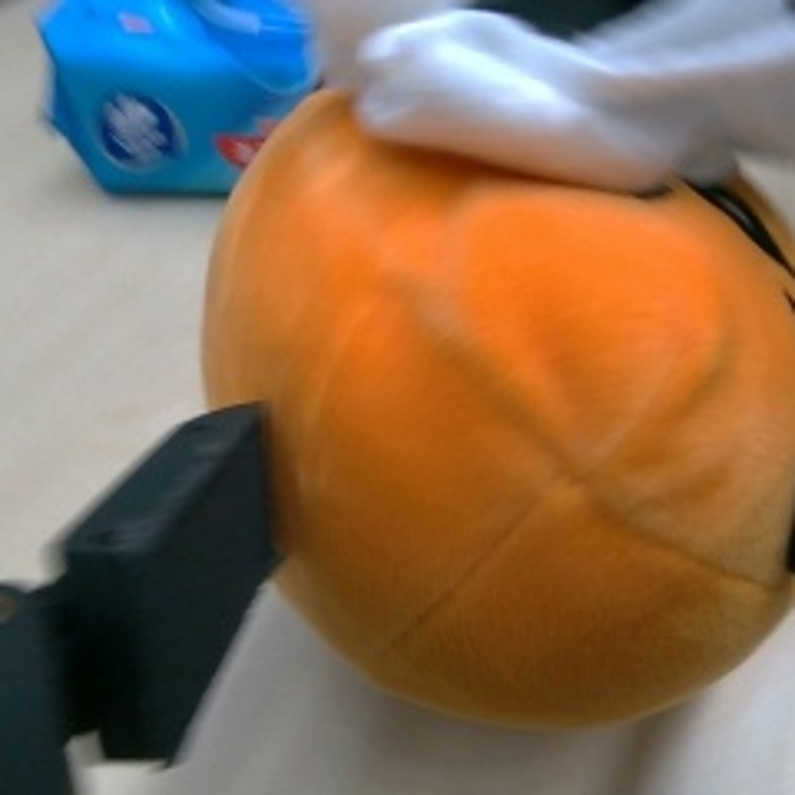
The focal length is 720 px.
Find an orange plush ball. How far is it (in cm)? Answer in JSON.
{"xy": [528, 356], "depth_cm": 7.6}
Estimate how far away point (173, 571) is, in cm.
6.6
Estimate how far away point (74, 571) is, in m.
0.06
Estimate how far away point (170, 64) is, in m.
0.26
